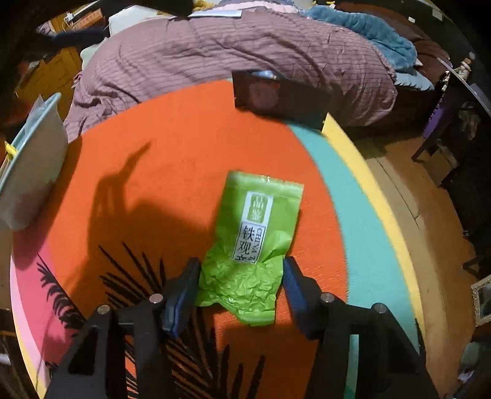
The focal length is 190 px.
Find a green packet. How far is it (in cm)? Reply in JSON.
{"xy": [241, 276], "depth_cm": 11.6}
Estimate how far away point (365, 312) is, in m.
0.063
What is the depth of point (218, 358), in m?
0.108
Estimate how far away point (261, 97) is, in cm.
17.8
